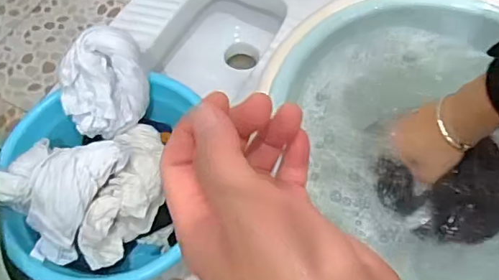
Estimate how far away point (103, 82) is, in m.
0.66
